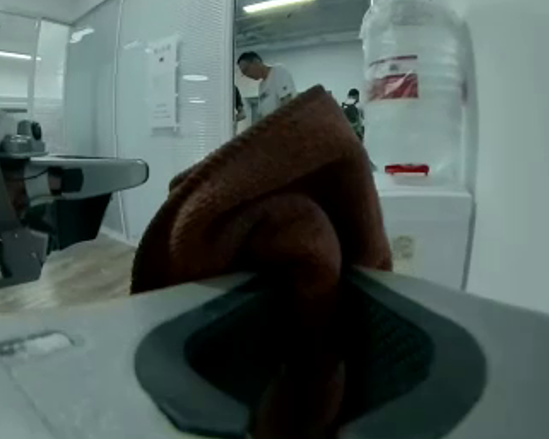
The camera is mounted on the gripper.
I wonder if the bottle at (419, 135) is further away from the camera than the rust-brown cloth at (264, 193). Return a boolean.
True
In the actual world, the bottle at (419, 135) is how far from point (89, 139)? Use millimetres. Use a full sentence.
Going straight from the bottle at (419, 135) to point (89, 139) covers 2935 mm.
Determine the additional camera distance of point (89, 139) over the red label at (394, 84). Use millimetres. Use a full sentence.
Depth-wise, point (89, 139) exceeds the red label at (394, 84) by 1854 mm.
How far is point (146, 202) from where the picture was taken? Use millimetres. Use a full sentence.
The depth of point (146, 202) is 2128 mm.
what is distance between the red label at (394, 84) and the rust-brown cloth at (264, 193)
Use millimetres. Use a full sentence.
The distance from the red label at (394, 84) to the rust-brown cloth at (264, 193) is 552 mm.
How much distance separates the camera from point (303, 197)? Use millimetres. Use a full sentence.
The depth of point (303, 197) is 97 mm.
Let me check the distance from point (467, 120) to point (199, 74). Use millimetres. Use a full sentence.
The straight-line distance between point (467, 120) and point (199, 74) is 1594 mm.
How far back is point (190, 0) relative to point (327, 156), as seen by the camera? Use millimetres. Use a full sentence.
Relative to point (327, 156), point (190, 0) is further back by 1277 mm.
